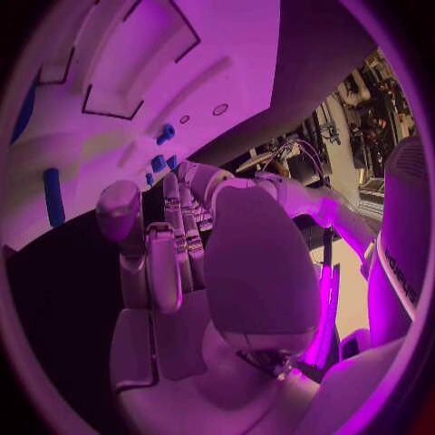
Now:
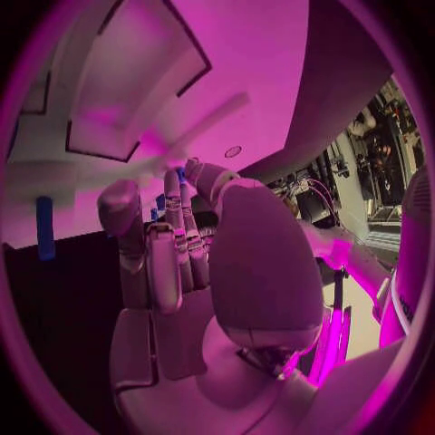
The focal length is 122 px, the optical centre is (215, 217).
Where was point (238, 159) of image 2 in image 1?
[226, 117]
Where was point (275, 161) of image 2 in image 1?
[262, 121]
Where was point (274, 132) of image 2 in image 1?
[258, 92]
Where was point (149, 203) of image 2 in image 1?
[144, 168]
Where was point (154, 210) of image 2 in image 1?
[149, 175]
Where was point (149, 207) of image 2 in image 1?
[144, 172]
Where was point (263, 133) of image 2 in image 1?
[247, 92]
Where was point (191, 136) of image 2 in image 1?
[183, 96]
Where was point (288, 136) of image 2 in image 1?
[273, 96]
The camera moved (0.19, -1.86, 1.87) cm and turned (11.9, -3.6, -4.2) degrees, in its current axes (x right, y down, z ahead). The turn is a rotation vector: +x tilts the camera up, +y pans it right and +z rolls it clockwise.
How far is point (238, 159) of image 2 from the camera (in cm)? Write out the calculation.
Same point in image 1: (226, 117)
Lens distortion: too large to triangulate
Depth by eye ≈ 17.2 cm
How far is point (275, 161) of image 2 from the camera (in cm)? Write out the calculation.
Same point in image 1: (262, 121)
Lens distortion: too large to triangulate
Depth by eye ≈ 27.2 cm
